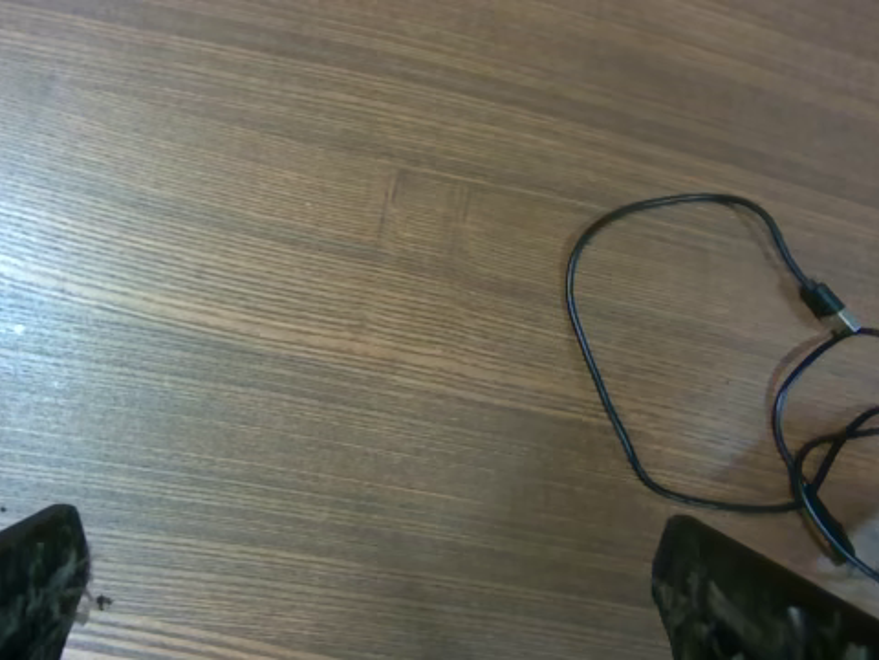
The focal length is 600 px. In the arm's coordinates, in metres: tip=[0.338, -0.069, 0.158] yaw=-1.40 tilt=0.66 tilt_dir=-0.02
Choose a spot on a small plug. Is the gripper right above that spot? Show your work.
Small plug: pixel (819, 296)
Spot straight below the gripper: (318, 482)
Error right in the picture ≈ 0.258 m
Error up in the picture ≈ 0.096 m
Picture right, in the arm's axes = (cos(yaw), sin(yaw)) = (cos(-1.40), sin(-1.40)) = (0.170, -0.985)
Picture up, in the arm's axes = (-sin(yaw), cos(yaw)) = (0.985, 0.170)
Move = error right · picture right + error up · picture up = 0.258 · (0.170, -0.985) + 0.096 · (0.985, 0.170) = (0.138, -0.238) m
Target = tip + move = (0.338, -0.069) + (0.138, -0.238) = (0.476, -0.307) m
Length of the move = √(0.138² + (-0.238)²) = 0.275 m
Lined up (within 0.02 m)? 0.275 ≥ 0.02, so no
